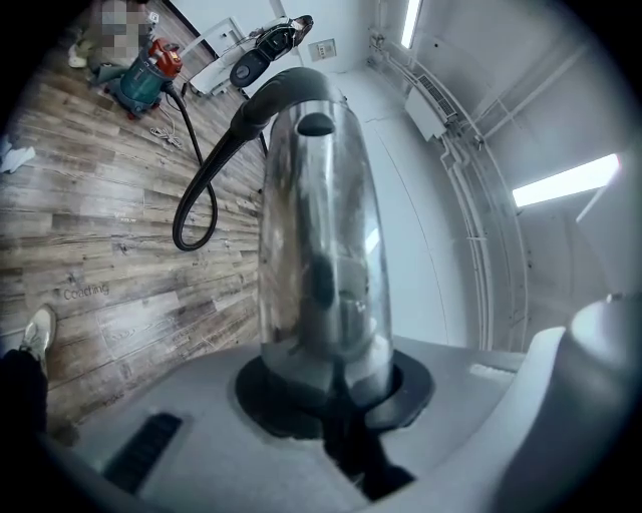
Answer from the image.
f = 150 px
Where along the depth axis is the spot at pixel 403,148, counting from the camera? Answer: approximately 2.18 meters
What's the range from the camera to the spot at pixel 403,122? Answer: approximately 2.11 meters
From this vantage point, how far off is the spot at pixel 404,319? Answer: approximately 2.36 meters
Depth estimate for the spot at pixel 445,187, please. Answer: approximately 2.13 meters
